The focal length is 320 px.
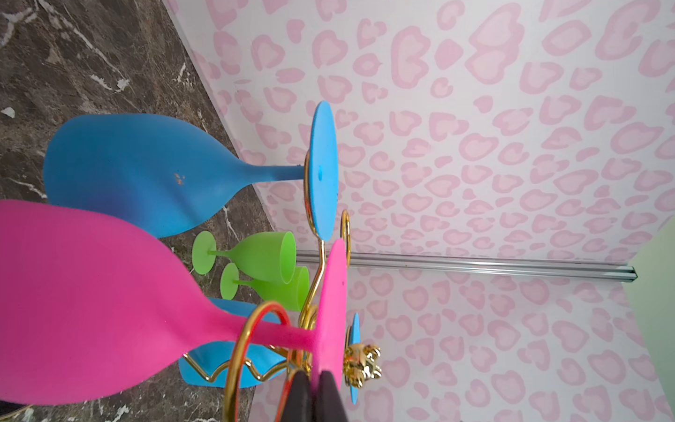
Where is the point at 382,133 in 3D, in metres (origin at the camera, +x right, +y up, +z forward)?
(0.089, 0.150, 0.664)

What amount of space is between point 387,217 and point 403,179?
146mm

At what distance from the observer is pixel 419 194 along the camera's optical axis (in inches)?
31.32

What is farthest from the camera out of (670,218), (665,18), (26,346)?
(670,218)

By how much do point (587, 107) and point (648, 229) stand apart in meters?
0.413

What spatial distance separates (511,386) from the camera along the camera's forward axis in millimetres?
812

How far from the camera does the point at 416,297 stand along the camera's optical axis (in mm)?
959

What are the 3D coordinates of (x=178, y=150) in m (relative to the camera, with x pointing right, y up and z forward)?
(-0.101, 0.036, 0.190)

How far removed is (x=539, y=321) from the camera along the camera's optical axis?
883 mm

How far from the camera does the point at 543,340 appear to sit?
0.858 metres

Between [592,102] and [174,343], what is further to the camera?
[592,102]

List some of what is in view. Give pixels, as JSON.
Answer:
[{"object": "gold ring", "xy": [261, 307]}]

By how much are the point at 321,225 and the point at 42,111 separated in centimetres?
32.2

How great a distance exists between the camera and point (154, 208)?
0.190m

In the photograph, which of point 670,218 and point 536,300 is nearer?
point 670,218

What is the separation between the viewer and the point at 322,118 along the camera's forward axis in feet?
0.573

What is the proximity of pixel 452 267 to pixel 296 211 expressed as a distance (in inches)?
19.23

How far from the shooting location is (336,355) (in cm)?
12.2
